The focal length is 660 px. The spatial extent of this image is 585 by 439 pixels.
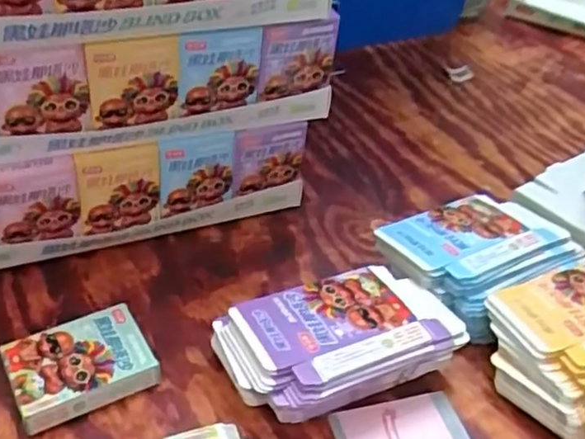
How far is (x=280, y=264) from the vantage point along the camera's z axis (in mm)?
569

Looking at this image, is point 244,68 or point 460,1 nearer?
point 244,68

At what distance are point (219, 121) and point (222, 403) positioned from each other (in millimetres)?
220

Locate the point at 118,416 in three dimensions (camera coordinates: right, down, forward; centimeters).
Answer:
(-11.8, 13.3, 44.5)

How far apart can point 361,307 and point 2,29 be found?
0.987ft

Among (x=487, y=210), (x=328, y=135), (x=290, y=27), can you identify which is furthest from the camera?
(x=328, y=135)

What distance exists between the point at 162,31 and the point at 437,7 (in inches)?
20.83

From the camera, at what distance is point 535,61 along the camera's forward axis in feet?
3.021

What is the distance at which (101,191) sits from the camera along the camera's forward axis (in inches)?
20.72

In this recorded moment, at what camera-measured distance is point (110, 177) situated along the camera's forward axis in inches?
20.56

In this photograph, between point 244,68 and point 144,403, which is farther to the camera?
point 244,68

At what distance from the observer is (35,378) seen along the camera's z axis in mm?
436

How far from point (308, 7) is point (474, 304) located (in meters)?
0.256

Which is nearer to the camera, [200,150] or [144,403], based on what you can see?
[144,403]

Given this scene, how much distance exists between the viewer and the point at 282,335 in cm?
44.5

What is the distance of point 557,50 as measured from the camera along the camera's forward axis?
3.103 ft

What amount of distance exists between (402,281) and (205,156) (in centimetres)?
18.9

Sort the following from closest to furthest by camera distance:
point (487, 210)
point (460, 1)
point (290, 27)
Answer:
point (290, 27) → point (487, 210) → point (460, 1)

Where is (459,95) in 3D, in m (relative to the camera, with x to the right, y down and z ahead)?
(0.208, -0.155, 0.836)

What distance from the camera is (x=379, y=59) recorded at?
0.883 metres

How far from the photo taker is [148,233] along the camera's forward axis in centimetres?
56.8

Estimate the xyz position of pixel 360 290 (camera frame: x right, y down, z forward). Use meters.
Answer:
(0.050, 0.052, 0.489)

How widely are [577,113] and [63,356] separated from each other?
67.4cm
